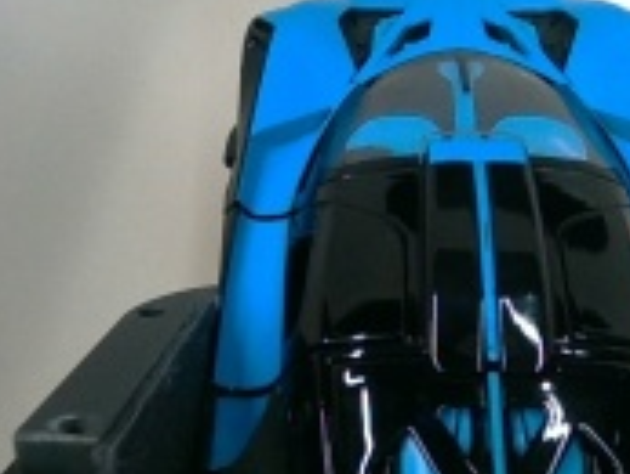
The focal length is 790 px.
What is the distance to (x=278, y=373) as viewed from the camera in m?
0.083

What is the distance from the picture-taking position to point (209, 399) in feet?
0.277

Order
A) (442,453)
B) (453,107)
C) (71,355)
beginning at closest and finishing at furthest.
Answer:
1. (442,453)
2. (453,107)
3. (71,355)

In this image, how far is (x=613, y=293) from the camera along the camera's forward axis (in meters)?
0.079

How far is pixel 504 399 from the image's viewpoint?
7.2 cm

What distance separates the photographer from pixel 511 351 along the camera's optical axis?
74mm

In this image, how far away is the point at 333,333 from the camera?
0.078m

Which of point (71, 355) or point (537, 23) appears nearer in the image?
point (537, 23)

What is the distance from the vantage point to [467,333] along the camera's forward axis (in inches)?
2.95

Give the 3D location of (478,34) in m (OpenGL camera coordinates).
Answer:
(0.022, 0.027, -0.105)

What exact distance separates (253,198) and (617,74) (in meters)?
0.050

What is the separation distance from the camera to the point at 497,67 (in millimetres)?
99

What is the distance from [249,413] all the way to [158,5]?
15.5 centimetres

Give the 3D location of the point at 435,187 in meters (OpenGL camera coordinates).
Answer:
(0.013, 0.005, -0.084)

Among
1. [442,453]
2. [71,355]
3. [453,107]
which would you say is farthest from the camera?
[71,355]

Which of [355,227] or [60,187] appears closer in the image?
[355,227]

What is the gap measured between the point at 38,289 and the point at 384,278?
5.75 inches

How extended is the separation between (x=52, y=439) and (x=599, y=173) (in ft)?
0.203

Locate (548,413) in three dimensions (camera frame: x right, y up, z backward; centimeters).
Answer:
(2.2, -1.7, -7.2)

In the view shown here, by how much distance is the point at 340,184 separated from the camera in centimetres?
8.9

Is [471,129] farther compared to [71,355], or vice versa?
[71,355]

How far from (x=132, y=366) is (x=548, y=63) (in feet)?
0.212

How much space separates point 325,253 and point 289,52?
0.116 feet
